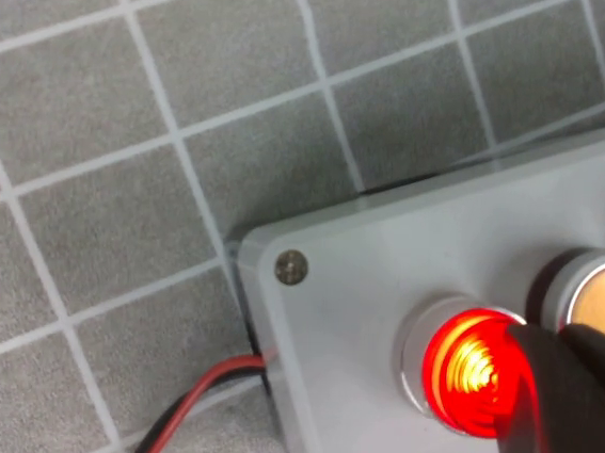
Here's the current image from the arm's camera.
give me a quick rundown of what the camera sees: A light grey box with rounded corners sits on a grey surface with pale grid lines. A glowing red button and part of an orange-yellow one are on its top, with a dark gripper part at the lower right. A red and a black wire come out from its left side.
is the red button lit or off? Lit
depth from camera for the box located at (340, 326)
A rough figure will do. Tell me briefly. Maybe 0.13 m.
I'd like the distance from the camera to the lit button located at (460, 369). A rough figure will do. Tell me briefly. Looks like 0.12 m.
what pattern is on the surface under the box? It has a grid of pale lines on a mottled grey background.
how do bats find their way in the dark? Many bats use echolocation, making high-pitched calls and listening for the echoes.
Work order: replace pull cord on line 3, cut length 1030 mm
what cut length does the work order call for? 1030 mm
